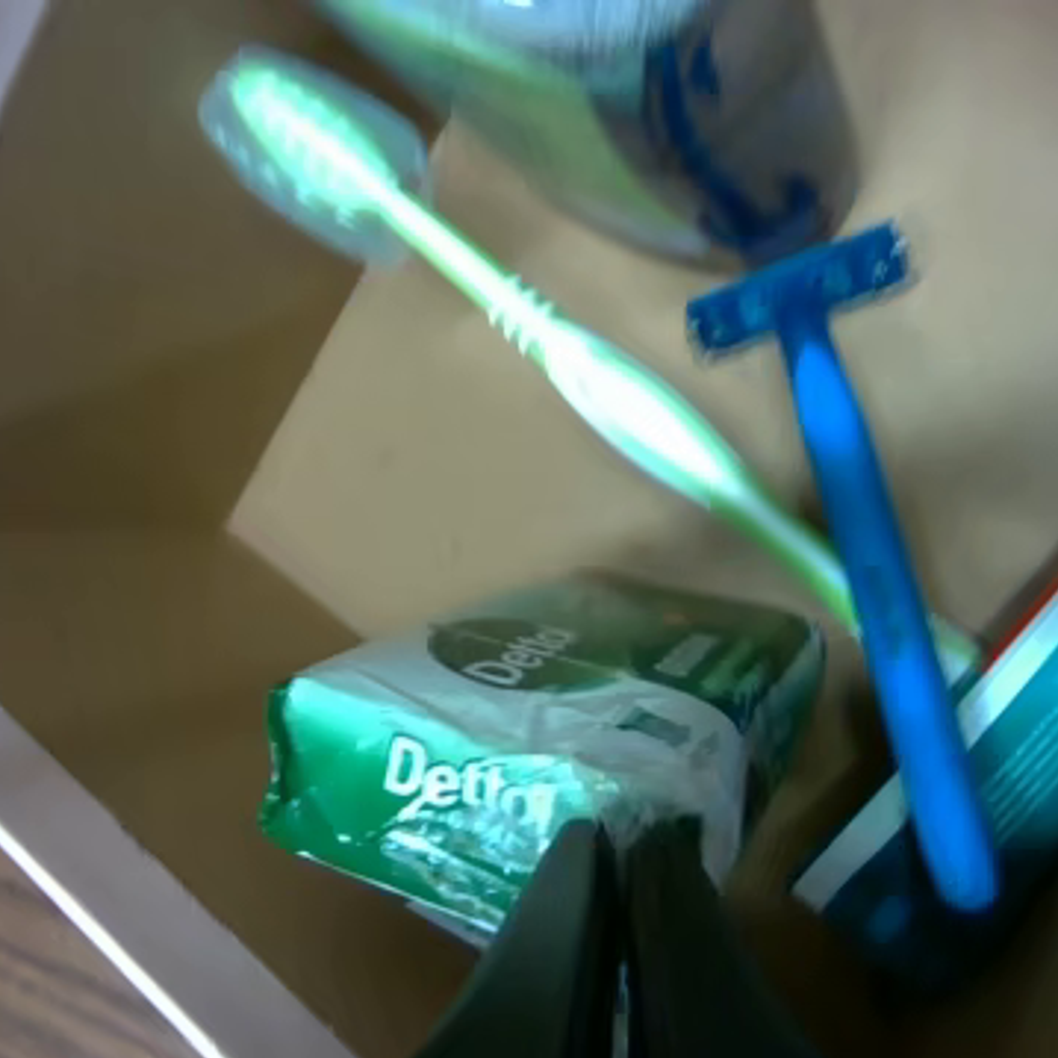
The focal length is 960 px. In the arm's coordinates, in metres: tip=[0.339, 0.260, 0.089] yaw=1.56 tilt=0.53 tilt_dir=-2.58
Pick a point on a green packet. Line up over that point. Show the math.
Green packet: pixel (461, 779)
Spot straight below the gripper: (761, 706)
Offset right in the picture ≈ -0.016 m
Offset up in the picture ≈ 0.008 m (measured parallel to the ground, though from here the point appears below the landing spot)
Picture right, in the arm's axes = (cos(yaw), sin(yaw)) = (cos(1.56), sin(1.56)) = (0.011, 1.000)
Picture up, in the arm's axes = (-sin(yaw), cos(yaw)) = (-1.000, 0.011)
Move = offset right × picture right + offset up × picture up = -0.016 × (0.011, 1.000) + 0.008 × (-1.000, 0.011) = (-0.008, -0.016) m
New position = tip + move = (0.339, 0.260) + (-0.008, -0.016) = (0.331, 0.244) m
Distance to move = √((-0.008)² + (-0.016)²) = 0.018 m
Lined up already (within 0.02 m)? 0.018 < 0.02, so yes
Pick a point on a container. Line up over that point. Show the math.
Container: pixel (139, 455)
Spot straight below the gripper: (761, 706)
Offset right in the picture ≈ -0.120 m
Offset up in the picture ≈ 0.049 m
Picture right, in the arm's axes = (cos(yaw), sin(yaw)) = (cos(1.56), sin(1.56)) = (0.011, 1.000)
Picture up, in the arm's axes = (-sin(yaw), cos(yaw)) = (-1.000, 0.011)
Move = offset right × picture right + offset up × picture up = -0.120 × (0.011, 1.000) + 0.049 × (-1.000, 0.011) = (-0.050, -0.119) m
New position = tip + move = (0.339, 0.260) + (-0.050, -0.119) = (0.289, 0.141) m
Distance to move = √((-0.050)² + (-0.119)²) = 0.129 m
Lined up already (within 0.02 m)? 0.129 ≥ 0.02, so no
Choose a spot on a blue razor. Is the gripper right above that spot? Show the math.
Blue razor: pixel (782, 305)
Spot straight below the gripper: (761, 706)
Offset right in the picture ≈ 0.006 m
Offset up in the picture ≈ 0.076 m
Picture right, in the arm's axes = (cos(yaw), sin(yaw)) = (cos(1.56), sin(1.56)) = (0.011, 1.000)
Picture up, in the arm's axes = (-sin(yaw), cos(yaw)) = (-1.000, 0.011)
Move = offset right × picture right + offset up × picture up = 0.006 × (0.011, 1.000) + 0.076 × (-1.000, 0.011) = (-0.076, 0.007) m
New position = tip + move = (0.339, 0.260) + (-0.076, 0.007) = (0.263, 0.267) m
Distance to move = √((-0.076)² + 0.007²) = 0.076 m
Lined up (within 0.02 m)? 0.076 ≥ 0.02, so no
